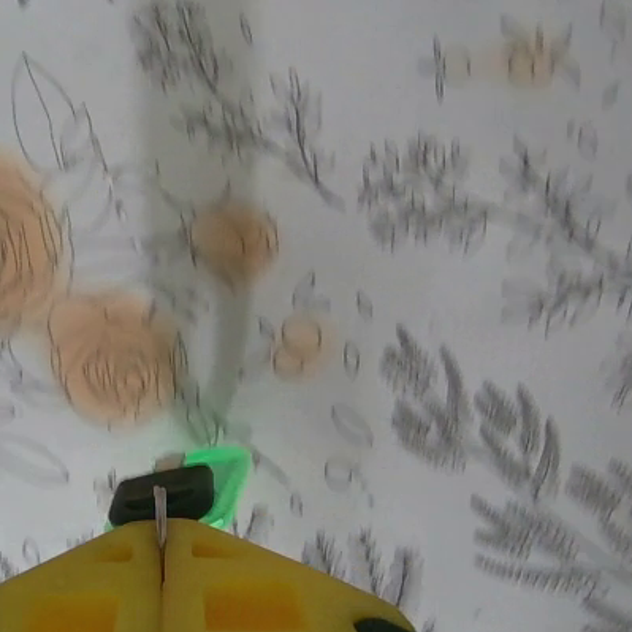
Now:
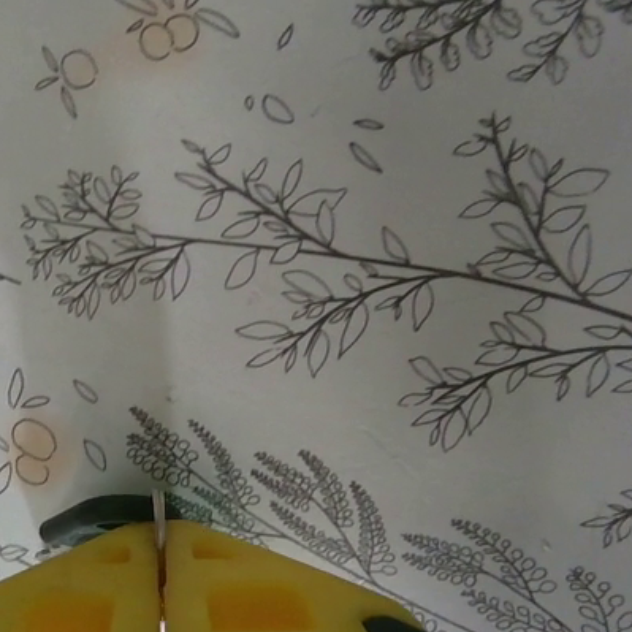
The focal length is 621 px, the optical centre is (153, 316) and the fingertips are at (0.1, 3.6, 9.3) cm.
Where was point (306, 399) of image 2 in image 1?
[540, 349]
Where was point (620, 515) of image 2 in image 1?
out of view
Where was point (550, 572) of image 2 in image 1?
out of view
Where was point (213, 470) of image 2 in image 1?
[445, 388]
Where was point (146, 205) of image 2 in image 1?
[469, 174]
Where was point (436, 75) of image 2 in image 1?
out of view
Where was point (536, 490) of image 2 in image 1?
out of view
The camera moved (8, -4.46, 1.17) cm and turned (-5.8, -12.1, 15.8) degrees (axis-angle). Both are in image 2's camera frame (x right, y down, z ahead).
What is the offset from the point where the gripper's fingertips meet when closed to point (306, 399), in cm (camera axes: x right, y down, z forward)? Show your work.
Same point in image 1: (540, 349)
Lens distortion: small
With the camera's turn undone = (540, 349) rotated by (5.8, 12.1, -15.8) degrees = (740, 140)
Disparity in x = 740 − 306 = 434 px
Pixels from centre = 740 − 153 = 587 px
Depth = (focal length × move right − pixels from centre × move ahead) ÷ disparity = (621 × 8 − 587 × 1.17) ÷ 434 = (4968 − 686.79) ÷ 434 = 4281.21 ÷ 434 = 9.9 cm
Right of the camera = (x − centre x) × depth ÷ focal length = (306 − 153) × 9.9 ÷ 621 = 2.4 cm
Down from the camera = (y − centre y) × depth ÷ focal length = (399 − 316) × 9.9 ÷ 621 = 1.3 cm
From the fingertips = (right, down, depth) − fingertips = (2.4, 1.3, 9.9) − (0.1, 3.6, 9.3) = (2.3, -2.3, 0.6) cm
Would closing now pinch that exact spot? maybe
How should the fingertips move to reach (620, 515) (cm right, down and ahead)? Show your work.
Same point in image 1: out of view, so can't triangulate
Depth ≈ 9.0 cm
Right of the camera = (x − centre x) × depth ÷ focal length = (620 − 153) × 9.0 ÷ 621 = 6.8 cm
Down from the camera = (y − centre y) × depth ÷ focal length = (515 − 316) × 9.0 ÷ 621 = 2.9 cm
From the fingertips = (right, down, depth) − fingertips = (6.8, 2.9, 9.0) − (0.1, 3.6, 9.3) = (6.7, -0.7, -0.3) cm
Would closing now pinch that exact spot? no
